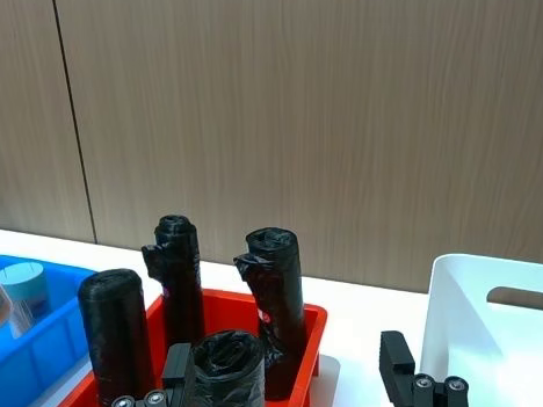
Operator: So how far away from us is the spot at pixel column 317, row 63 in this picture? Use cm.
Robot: About 54.7 cm
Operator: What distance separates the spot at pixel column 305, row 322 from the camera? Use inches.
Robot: About 17.7 in
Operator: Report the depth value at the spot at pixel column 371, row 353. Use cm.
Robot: About 49.7 cm
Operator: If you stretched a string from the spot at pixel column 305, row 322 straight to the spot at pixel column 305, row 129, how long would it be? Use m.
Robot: About 0.249 m
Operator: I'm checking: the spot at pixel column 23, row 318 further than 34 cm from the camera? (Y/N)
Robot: Y
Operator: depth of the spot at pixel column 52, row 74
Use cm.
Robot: About 66.7 cm
